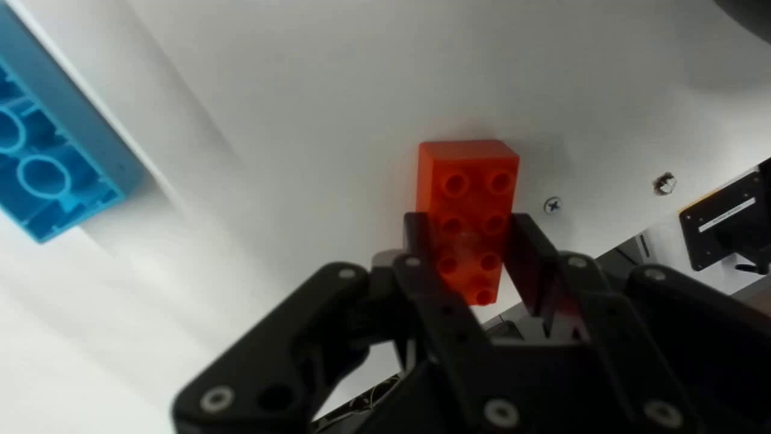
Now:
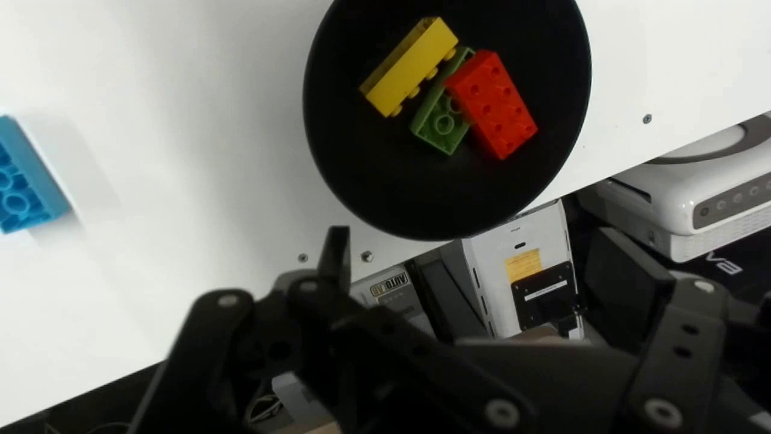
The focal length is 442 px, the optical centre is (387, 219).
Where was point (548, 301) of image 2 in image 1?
[732, 227]
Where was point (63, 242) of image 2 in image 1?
[145, 238]
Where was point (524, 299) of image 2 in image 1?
[698, 230]
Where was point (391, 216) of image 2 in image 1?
out of view
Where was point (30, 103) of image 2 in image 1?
out of view
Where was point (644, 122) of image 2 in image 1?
out of view
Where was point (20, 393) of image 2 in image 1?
out of view
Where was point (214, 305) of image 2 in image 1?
on the gripper
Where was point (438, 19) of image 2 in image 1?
out of view
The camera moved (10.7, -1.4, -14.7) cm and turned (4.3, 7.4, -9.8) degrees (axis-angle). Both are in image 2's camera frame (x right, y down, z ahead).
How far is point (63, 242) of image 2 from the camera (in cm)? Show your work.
Match in image 1: (145, 238)
Lens distortion: small
Corrected for the turn = (145, 238) rotated by (-4.3, -7.4, 9.8) degrees = (61, 224)
Shift in y = 224 − 242 = -18 px
Pixels from centre = 224 − 219 = 5 px
Depth = (focal length × move down − pixels from centre × move ahead) / shift = (442 × (-1.4) − 5 × (-14.7)) / (-18) = (-618.8 − (-73.5)) / (-18) = -545.3 / (-18) = 30.3 cm
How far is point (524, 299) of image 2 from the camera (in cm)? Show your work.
Match in image 1: (698, 230)
Lens distortion: small
Corrected for the turn = (698, 230) rotated by (-4.3, -7.4, 9.8) degrees = (613, 306)
Shift in x = 613 − 524 = 89 px
Pixels from centre = 613 − 387 = 226 px
Depth = (focal length × move right − pixels from centre × move ahead) / shift = (442 × 10.7 − 226 × (-14.7)) / 89 = (4729.4 − (-3322.2)) / 89 = 8051.6 / 89 = 90.5 cm
